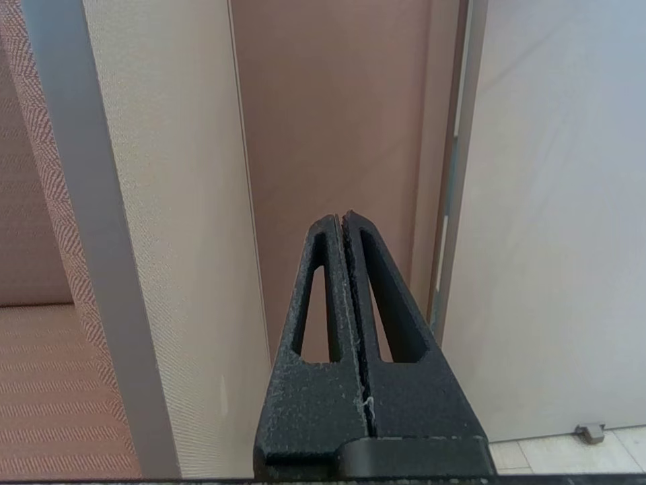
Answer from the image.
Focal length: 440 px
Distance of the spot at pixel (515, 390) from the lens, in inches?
31.8 in
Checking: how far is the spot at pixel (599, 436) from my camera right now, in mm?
849 mm
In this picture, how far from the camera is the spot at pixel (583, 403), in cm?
83.8 cm
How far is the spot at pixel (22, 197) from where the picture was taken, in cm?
49.3 cm
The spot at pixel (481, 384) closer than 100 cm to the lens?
Yep
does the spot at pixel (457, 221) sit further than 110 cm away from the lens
Nope
